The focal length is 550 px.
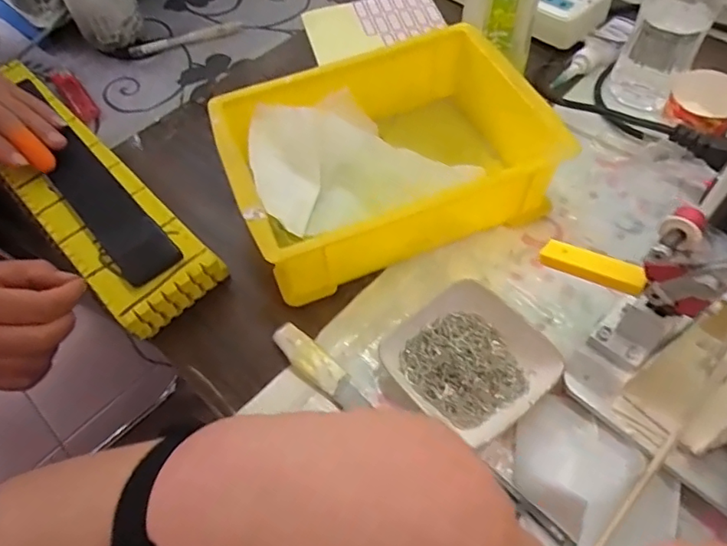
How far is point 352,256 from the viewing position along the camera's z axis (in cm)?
39.9

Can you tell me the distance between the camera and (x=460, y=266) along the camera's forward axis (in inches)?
17.07

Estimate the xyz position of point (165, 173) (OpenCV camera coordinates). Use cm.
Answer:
(-19.4, -9.7, 53.1)

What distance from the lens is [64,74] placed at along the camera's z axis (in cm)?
59.5

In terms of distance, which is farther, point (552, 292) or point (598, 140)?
point (598, 140)

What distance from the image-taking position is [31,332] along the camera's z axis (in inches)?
14.12

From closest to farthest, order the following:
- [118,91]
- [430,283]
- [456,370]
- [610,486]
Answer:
[610,486] → [456,370] → [430,283] → [118,91]

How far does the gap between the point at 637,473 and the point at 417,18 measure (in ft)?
1.69

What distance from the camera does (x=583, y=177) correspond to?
18.82 inches

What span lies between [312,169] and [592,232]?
235mm

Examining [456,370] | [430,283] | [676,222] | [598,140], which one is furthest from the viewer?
[598,140]

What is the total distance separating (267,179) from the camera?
445mm

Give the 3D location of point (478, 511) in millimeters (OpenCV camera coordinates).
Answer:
(42, 88, 202)

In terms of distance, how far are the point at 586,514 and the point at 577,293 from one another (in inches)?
6.43

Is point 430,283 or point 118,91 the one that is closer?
point 430,283

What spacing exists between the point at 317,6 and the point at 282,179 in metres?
0.30

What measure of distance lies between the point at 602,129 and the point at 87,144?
0.46 m

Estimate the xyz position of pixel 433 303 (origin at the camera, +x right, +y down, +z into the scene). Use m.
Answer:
(0.051, 0.022, 0.400)

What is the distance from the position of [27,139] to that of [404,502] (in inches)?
16.90

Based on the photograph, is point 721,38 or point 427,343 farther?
point 721,38

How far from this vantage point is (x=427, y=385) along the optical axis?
1.216 ft

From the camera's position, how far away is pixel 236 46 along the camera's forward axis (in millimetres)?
606

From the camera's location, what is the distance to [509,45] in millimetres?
486
